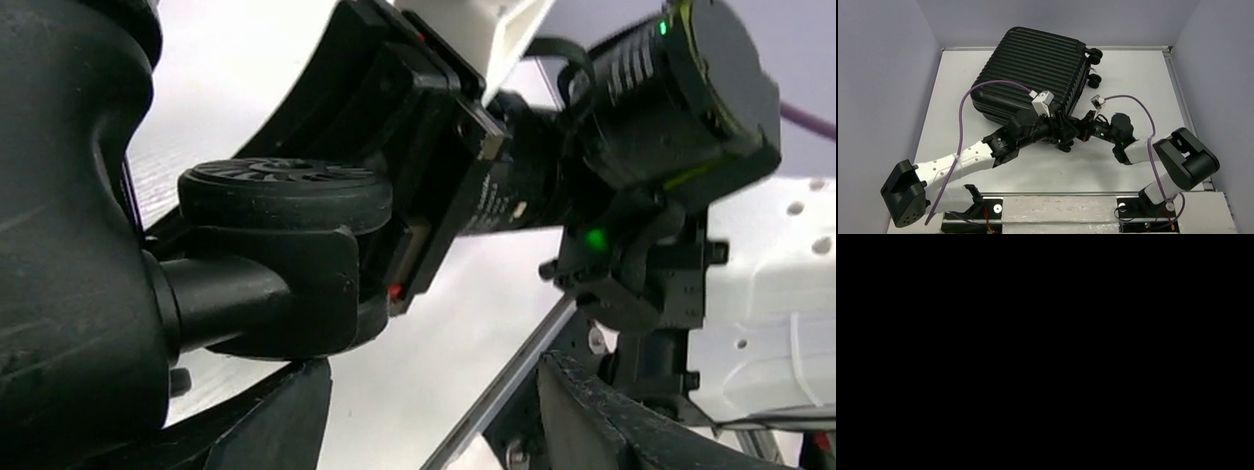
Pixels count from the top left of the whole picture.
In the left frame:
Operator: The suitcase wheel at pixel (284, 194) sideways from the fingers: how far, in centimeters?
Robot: Maybe 3.1 cm to the left.
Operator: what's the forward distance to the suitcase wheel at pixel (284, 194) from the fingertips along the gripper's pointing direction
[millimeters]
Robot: About 12 mm, forward only.
